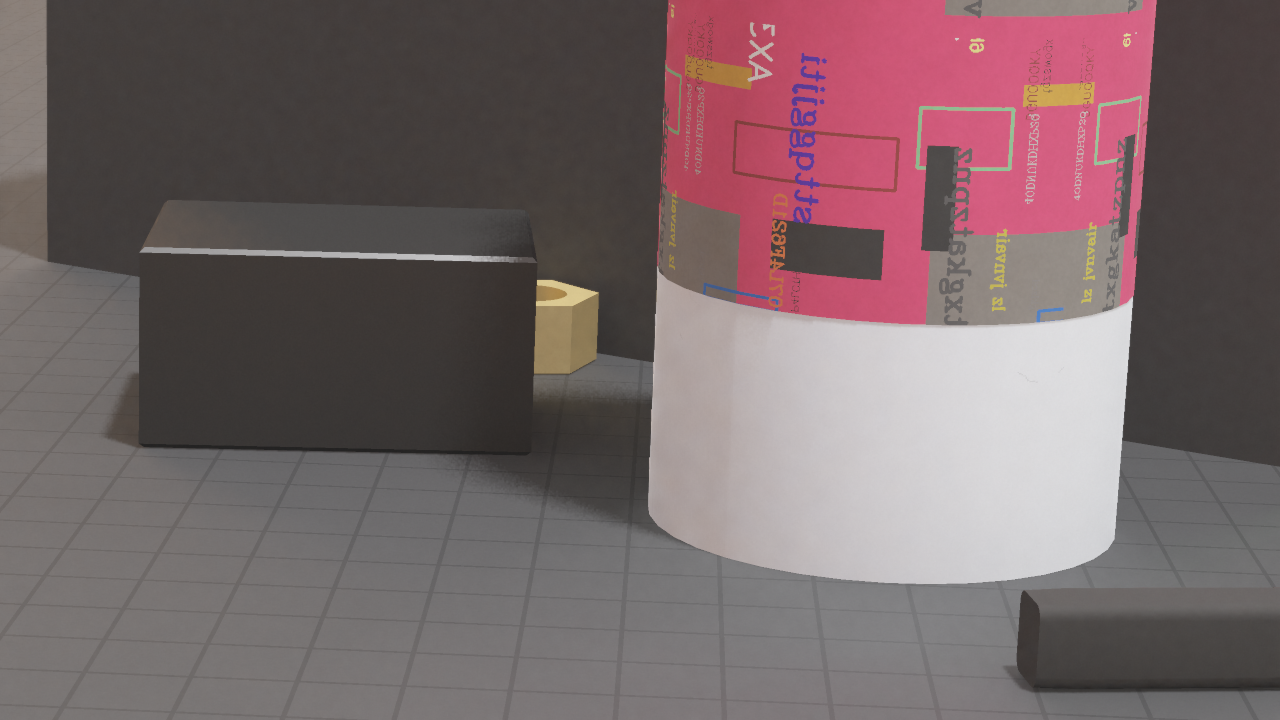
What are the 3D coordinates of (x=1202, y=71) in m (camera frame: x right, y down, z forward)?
(0.099, -0.051, 0.530)

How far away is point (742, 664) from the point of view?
415 mm

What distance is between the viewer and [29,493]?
0.486m

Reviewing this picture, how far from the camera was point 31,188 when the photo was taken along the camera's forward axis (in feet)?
2.514

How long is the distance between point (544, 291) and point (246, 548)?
151mm

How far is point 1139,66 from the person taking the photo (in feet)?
1.507

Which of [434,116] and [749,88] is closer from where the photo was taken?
[749,88]

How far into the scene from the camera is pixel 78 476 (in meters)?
0.497

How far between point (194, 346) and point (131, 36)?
6.18 inches

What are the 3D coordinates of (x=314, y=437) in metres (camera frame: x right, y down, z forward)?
(-0.056, 0.013, 0.518)

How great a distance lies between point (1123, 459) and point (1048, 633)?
13.5cm

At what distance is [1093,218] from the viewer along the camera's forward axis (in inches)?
17.91

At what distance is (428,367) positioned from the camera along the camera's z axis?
20.34 inches

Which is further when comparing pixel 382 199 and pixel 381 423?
pixel 382 199

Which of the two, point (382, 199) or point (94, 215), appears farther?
point (94, 215)

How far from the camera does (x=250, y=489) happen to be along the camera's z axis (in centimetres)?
49.3
